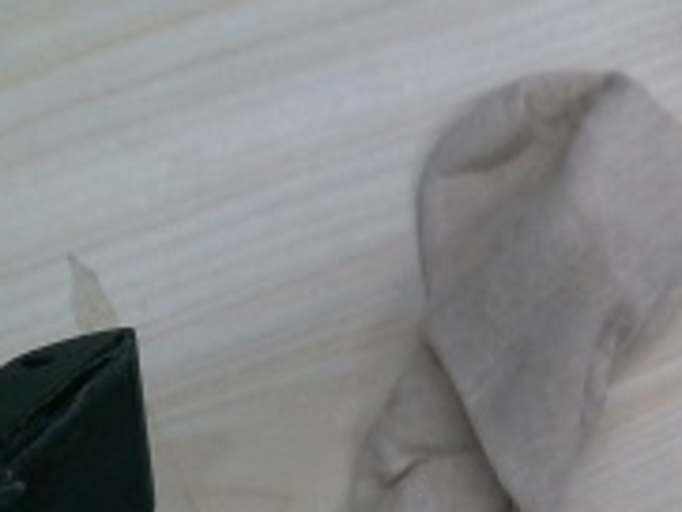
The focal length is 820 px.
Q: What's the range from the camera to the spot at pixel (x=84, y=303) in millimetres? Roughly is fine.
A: 227
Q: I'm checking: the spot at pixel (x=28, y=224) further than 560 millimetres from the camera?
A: no
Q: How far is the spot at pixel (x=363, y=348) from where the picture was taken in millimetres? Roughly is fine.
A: 220
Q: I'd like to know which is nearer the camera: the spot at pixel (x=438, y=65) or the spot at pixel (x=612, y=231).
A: spot at pixel (x=612, y=231)
